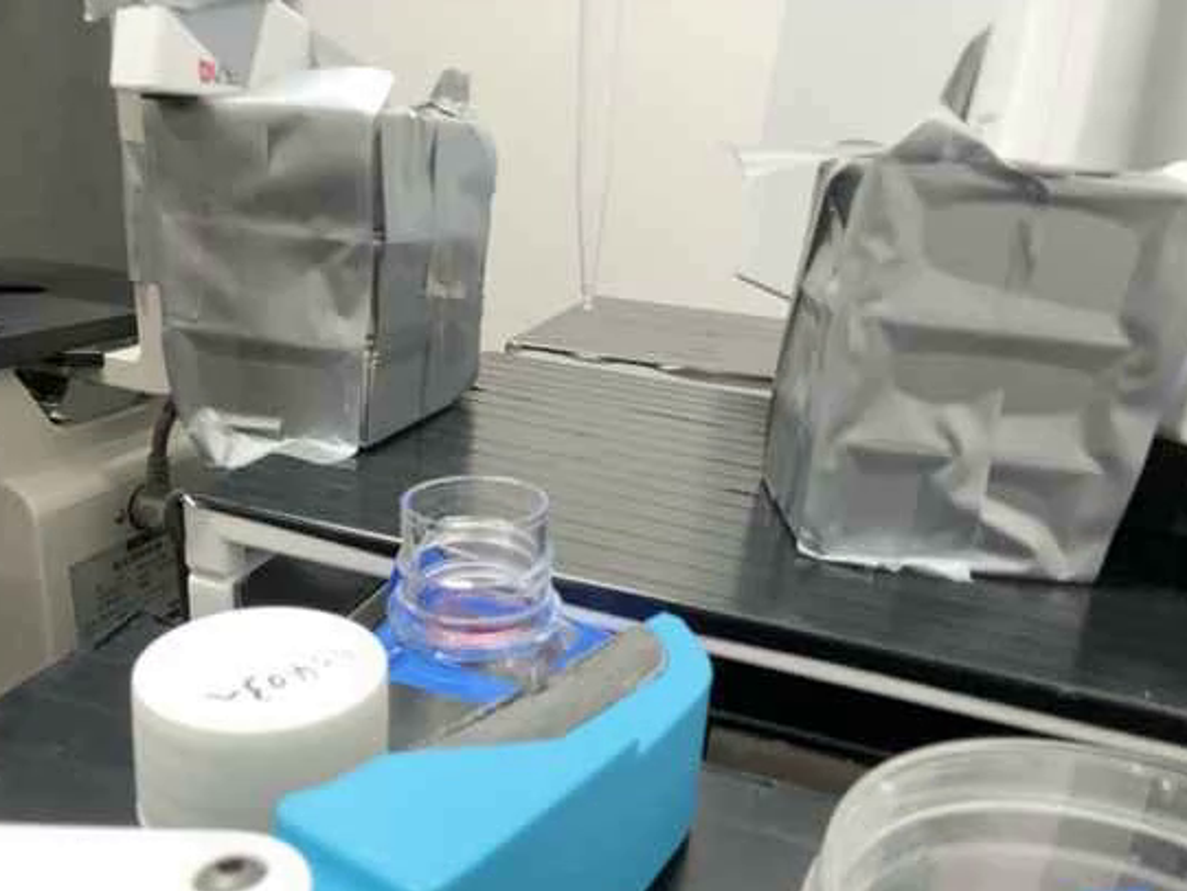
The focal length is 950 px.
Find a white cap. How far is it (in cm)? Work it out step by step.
Position in the image: (259, 703)
Edges: (134, 719), (387, 719)
Size in pixels = 387 - 134 = 253 px
True size ≈ 3.7 cm
Depth = focal length × true size / size in pixels = 950 × 3.7 / 253 = 13.9 cm
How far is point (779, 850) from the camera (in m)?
0.161
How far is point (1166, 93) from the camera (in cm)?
29.1
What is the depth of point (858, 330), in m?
0.265
